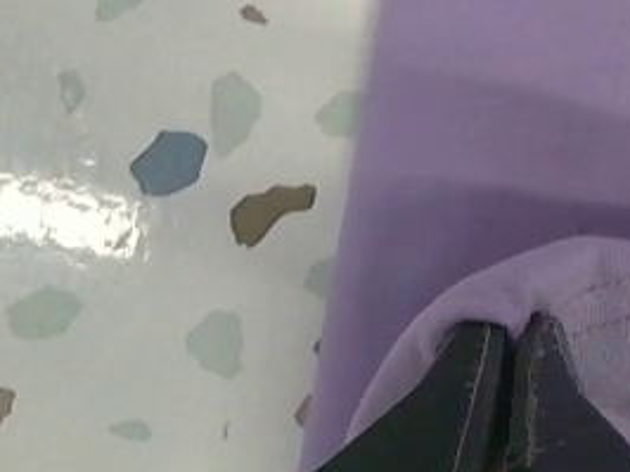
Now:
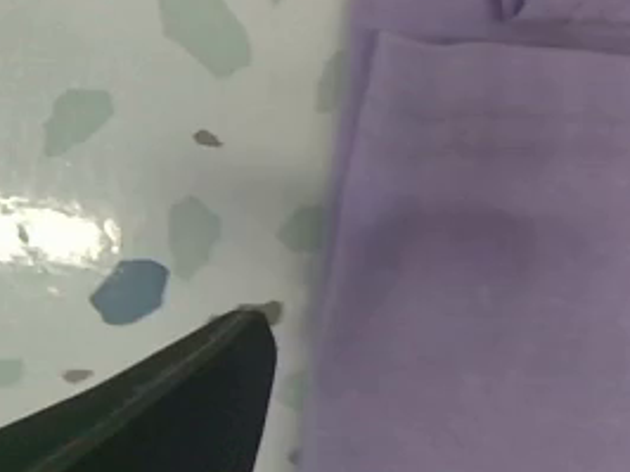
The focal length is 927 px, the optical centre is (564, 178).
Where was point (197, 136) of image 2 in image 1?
[244, 11]
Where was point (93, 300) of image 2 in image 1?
[133, 168]
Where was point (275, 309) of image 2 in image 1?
[310, 194]
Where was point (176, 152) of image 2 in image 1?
[222, 27]
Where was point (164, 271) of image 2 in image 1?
[203, 144]
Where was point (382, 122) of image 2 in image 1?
[426, 9]
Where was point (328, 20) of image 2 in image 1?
out of view
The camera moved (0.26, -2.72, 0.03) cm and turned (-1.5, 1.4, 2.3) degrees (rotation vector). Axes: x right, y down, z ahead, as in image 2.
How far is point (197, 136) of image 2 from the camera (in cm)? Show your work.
In image 1: (244, 11)
Lens distortion: small
Without the rotation = (244, 11) rotated by (1.5, -1.4, -2.3) degrees = (210, -2)
Disparity in y = -2 − 136 = -138 px
Pixels from centre = -2 − 178 = -180 px
Depth = (focal length × move down − pixels from centre × move ahead) / disparity = (927 × (-2.72) − (-180) × 0.03) / (-138) = (-2521.44 − (-5.4)) / (-138) = -2516.04 / (-138) = 18.2 cm
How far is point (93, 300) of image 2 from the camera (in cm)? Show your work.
In image 1: (133, 168)
Lens distortion: small
Without the rotation = (133, 168) rotated by (1.5, -1.4, -2.3) degrees = (104, 161)
Disparity in y = 161 − 300 = -139 px
Pixels from centre = 161 − 178 = -17 px
Depth = (focal length × move down − pixels from centre × move ahead) / disparity = (927 × (-2.72) − (-17) × 0.03) / (-139) = (-2521.44 − (-0.51)) / (-139) = -2520.93 / (-139) = 18.1 cm
